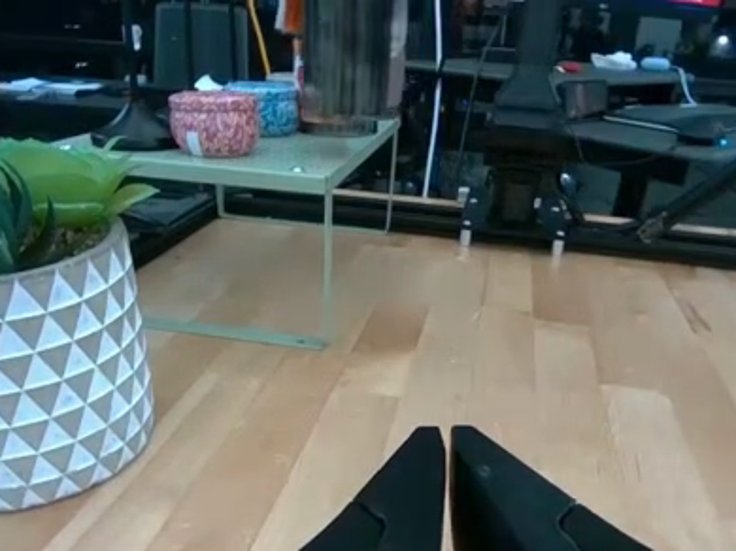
Query: If this photo were cropped to just its left half, would most of the pink speckled round candle survive the crop?
(1) no (2) yes
Result: (2)
Query: Which direction, left or right, would the pink speckled round candle need to go to end up on the other side of the green succulent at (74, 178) as seen by the camera?
(1) right (2) left
Result: (2)
Query: If someone said the green succulent is nearer the camera than the pink speckled round candle, would they be right or wrong?
(1) wrong (2) right
Result: (2)
Query: Which side, left or right, should the arm veer to deliberately nudge the green succulent?
(1) left (2) right
Result: (1)
